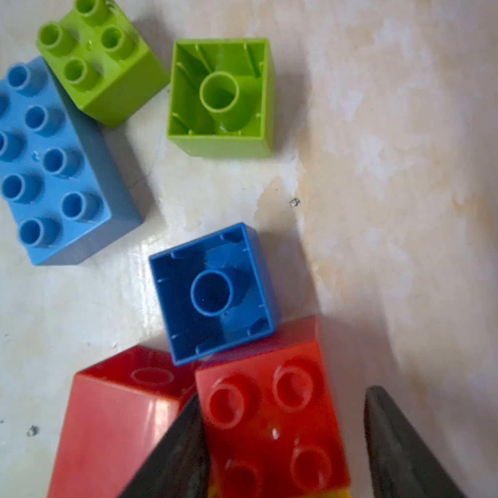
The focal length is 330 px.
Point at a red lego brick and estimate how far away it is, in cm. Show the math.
Location: (272, 430)
Edges: (205, 427), (332, 402)
Span in the image = sqrt((332 - 205)**2 + (427 - 402)**2) = 129 px
True span ~ 3.1 cm
Depth = focal length * true span / span in the image = 330 * 3.1 / 129 = 7.9 cm
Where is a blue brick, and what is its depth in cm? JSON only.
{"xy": [63, 189], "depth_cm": 11.1}
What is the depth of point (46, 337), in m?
0.13
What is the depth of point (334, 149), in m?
0.12
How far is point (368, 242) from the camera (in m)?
0.12
